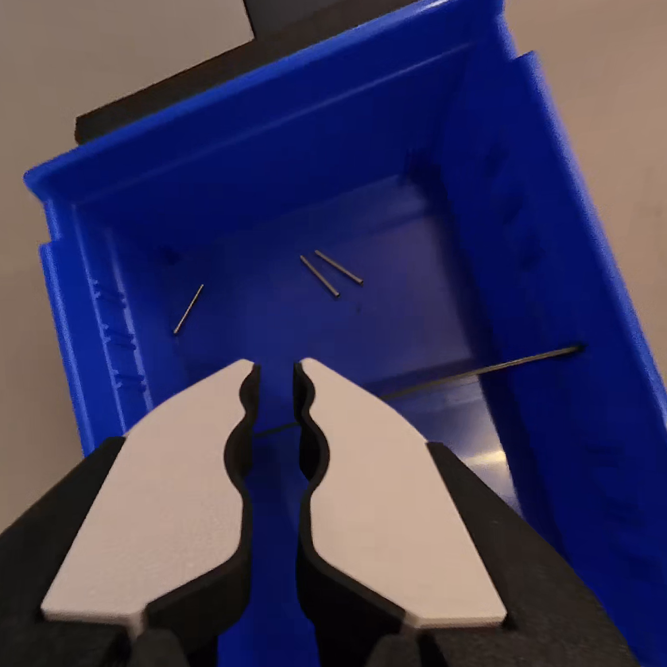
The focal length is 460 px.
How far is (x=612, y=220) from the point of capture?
11.19 inches

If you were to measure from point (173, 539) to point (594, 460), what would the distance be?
7.61 inches

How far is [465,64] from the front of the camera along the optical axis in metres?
0.234

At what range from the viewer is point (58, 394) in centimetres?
29.0

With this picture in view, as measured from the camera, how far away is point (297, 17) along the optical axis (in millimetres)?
326

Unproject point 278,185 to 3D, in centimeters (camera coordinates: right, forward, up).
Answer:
(-3.4, 26.8, 8.0)

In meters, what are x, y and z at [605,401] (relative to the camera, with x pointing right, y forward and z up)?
(0.103, 0.191, -0.028)

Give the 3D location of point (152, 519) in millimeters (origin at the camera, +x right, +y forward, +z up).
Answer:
(-30, 70, -31)

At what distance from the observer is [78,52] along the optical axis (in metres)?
0.338

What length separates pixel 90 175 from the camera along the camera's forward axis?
215mm

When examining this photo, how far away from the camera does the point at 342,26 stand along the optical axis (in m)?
0.322

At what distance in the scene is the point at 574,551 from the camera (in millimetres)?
237

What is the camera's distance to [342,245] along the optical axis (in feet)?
0.958
